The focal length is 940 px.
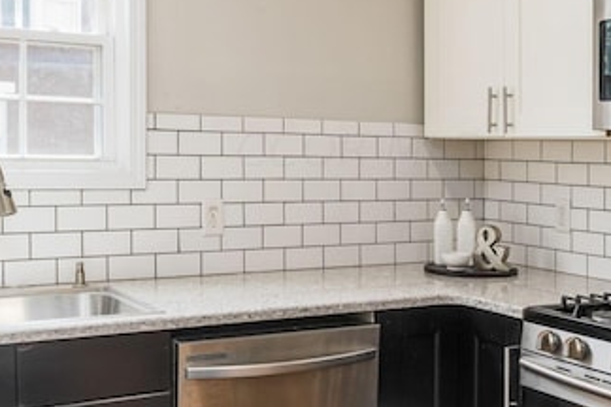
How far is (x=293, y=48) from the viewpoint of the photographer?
10.9 feet

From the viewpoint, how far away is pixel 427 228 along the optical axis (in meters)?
3.66

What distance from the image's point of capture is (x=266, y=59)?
10.8 ft

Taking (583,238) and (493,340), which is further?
(583,238)

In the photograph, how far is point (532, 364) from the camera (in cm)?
257

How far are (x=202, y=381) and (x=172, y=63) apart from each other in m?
1.12

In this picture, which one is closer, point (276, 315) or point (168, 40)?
point (276, 315)

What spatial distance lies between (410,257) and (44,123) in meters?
1.45

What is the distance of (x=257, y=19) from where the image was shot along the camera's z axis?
3.25 metres

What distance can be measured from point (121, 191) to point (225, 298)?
56 centimetres

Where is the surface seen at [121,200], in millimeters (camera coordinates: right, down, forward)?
(-588, -11, 3053)

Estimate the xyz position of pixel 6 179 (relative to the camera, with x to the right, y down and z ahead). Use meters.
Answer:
(-0.90, -0.07, 2.88)

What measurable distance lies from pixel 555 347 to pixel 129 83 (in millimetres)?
1558

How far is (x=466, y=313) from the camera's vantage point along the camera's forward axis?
2870 mm

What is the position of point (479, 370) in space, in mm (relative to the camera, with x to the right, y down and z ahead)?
(525, 500, 2827)

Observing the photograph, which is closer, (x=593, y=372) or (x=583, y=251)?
(x=593, y=372)

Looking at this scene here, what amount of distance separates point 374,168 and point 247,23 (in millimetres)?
729

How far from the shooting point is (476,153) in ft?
12.3

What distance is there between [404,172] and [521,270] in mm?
572

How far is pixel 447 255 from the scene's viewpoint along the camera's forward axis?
3.29 metres

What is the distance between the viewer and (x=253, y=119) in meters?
3.27
